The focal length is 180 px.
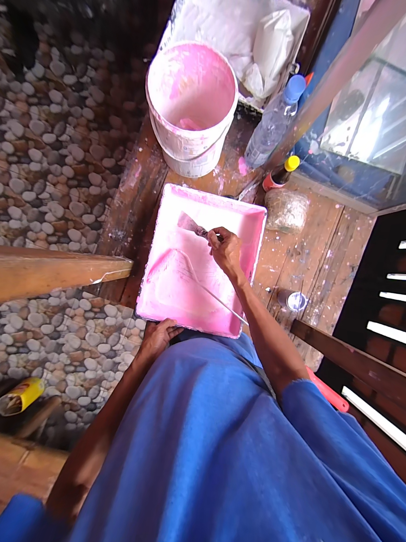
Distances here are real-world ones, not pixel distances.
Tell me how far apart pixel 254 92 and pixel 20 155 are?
1.560m

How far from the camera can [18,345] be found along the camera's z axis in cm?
124.9

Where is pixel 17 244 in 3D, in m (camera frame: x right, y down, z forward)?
(-1.255, -0.181, 1.230)

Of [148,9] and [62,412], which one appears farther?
[62,412]

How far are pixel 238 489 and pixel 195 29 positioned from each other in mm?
935

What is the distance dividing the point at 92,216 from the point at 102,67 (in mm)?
982

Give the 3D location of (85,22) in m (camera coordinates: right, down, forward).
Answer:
(-0.609, -1.281, 0.941)

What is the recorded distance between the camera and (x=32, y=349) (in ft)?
4.138

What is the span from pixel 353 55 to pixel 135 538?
589 mm

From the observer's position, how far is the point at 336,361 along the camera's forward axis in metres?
0.409

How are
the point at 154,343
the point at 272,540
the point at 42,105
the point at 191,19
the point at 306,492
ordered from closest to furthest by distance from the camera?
the point at 272,540, the point at 306,492, the point at 154,343, the point at 191,19, the point at 42,105

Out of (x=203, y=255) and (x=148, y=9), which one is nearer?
(x=203, y=255)

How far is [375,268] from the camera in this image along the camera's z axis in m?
0.948

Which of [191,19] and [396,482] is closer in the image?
[396,482]

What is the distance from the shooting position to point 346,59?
10.35 inches

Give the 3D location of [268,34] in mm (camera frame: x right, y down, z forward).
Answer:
(176, -632, 487)

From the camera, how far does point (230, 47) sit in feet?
1.703

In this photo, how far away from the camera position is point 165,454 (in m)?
0.199

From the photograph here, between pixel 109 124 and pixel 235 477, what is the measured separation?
171.0 cm

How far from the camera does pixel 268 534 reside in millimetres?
138

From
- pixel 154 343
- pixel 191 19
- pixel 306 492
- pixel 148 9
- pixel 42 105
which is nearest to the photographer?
pixel 306 492

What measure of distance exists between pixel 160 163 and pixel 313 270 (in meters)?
0.579

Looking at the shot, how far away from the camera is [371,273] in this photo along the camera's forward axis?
3.139ft
